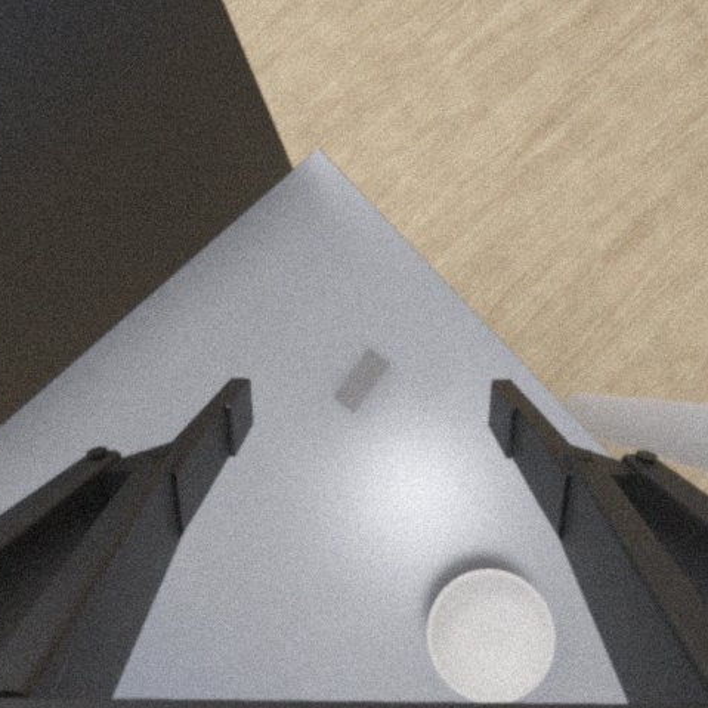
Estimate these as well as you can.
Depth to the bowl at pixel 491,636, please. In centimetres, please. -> 37.0 centimetres from the camera.
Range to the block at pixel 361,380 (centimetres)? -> Somewhere near 37.6 centimetres.
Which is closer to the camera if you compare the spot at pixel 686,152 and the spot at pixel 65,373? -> That would be the spot at pixel 65,373.
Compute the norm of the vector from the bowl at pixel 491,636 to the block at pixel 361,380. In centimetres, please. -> ~23.0 centimetres
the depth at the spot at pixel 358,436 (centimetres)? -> Roughly 38.8 centimetres.
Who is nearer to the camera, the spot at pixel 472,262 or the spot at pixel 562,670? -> The spot at pixel 562,670 is nearer.
